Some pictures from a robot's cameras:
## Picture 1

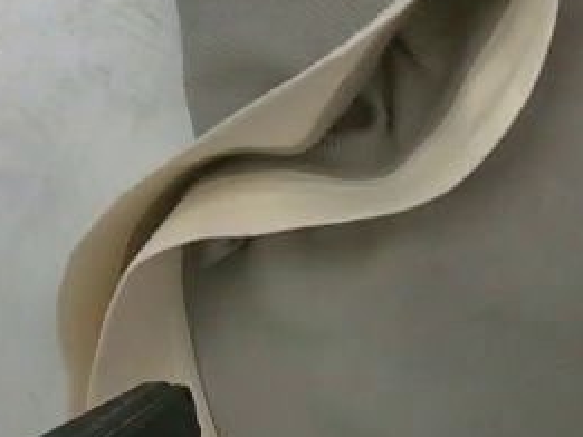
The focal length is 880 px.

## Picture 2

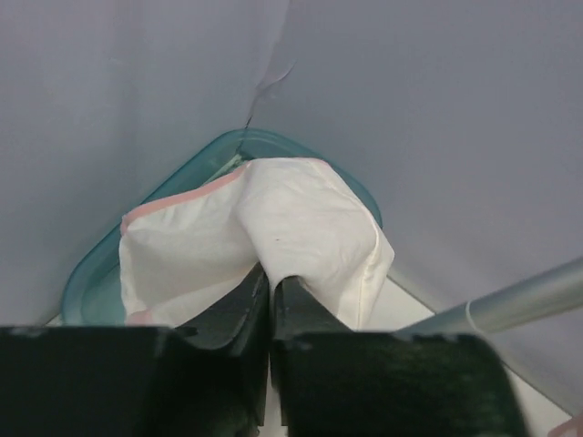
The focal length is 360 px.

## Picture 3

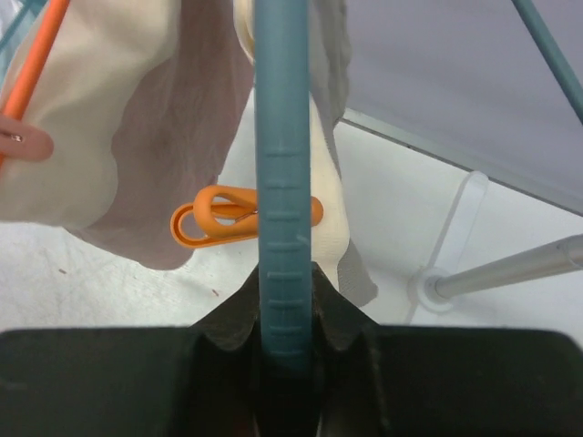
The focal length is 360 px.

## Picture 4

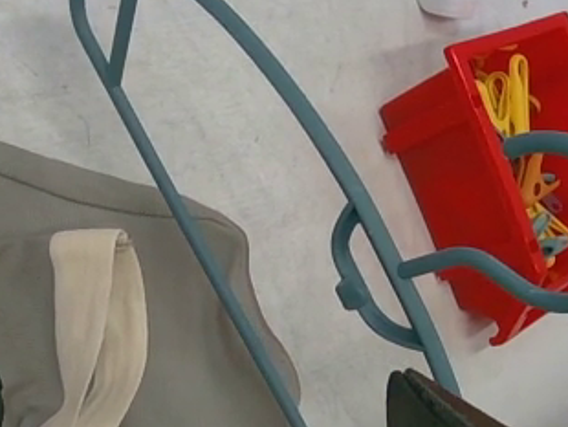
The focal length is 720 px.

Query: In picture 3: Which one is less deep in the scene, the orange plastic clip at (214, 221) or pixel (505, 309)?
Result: The orange plastic clip at (214, 221)
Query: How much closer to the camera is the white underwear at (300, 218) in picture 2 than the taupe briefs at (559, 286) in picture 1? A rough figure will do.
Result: 7 cm
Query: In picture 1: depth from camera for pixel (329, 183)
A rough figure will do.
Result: 22 cm
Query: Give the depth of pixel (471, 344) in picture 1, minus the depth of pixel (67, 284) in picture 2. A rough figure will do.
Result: -10 cm
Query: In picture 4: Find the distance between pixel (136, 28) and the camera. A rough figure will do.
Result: 41 cm
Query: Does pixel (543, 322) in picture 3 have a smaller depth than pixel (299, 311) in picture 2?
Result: No
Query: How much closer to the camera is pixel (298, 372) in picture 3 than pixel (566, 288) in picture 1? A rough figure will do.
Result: 13 cm
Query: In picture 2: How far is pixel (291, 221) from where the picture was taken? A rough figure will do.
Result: 14 cm
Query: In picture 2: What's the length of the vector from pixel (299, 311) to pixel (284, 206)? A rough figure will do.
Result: 7 cm
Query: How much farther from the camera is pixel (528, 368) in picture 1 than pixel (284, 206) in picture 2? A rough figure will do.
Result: 7 cm
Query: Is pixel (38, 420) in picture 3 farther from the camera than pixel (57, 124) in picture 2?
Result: No
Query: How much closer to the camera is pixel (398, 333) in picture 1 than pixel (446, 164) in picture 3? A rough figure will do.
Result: 31 cm
